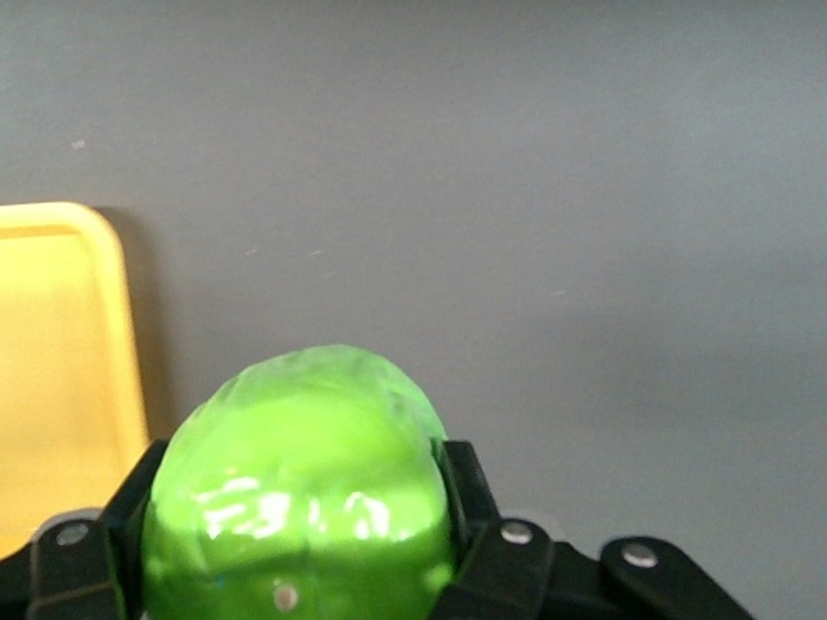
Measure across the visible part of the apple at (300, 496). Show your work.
Real span ≈ 5.7 cm
Edges: (150, 496), (446, 496)
Span in the image = 446 - 150 = 296 px
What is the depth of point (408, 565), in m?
0.113
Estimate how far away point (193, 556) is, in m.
0.111
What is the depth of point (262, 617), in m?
0.109
